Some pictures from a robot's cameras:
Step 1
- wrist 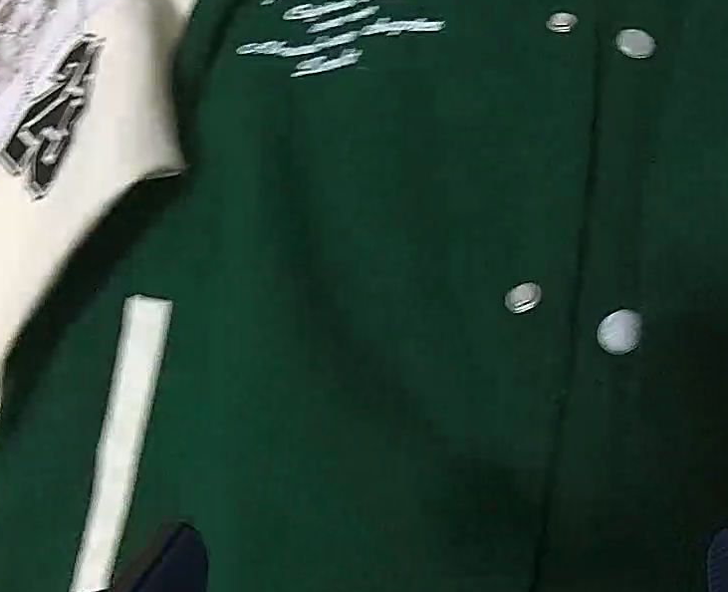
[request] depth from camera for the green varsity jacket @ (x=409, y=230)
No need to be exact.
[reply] 0.23 m.
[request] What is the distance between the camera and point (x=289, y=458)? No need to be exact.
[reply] 0.22 m.
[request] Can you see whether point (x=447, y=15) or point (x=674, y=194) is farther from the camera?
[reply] Point (x=447, y=15).
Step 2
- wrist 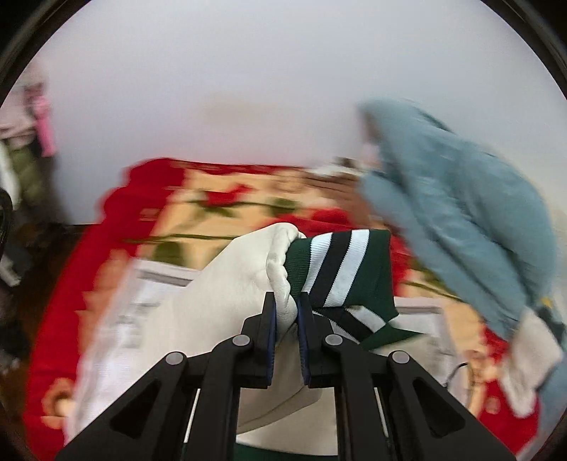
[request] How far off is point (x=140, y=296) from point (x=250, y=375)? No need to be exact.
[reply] 0.54 m.
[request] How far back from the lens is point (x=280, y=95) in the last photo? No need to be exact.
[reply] 0.77 m.
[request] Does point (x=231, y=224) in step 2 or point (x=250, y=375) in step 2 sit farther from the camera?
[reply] Point (x=231, y=224) in step 2.
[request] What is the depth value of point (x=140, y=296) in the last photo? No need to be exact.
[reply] 0.45 m.
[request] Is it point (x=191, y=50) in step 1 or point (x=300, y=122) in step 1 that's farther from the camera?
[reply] Point (x=191, y=50) in step 1.
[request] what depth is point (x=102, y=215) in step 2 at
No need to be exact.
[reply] 0.62 m.
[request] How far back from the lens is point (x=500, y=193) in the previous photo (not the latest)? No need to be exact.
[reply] 0.22 m.
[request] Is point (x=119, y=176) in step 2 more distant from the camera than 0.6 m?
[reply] Yes.
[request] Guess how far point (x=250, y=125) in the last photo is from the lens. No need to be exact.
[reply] 0.85 m.
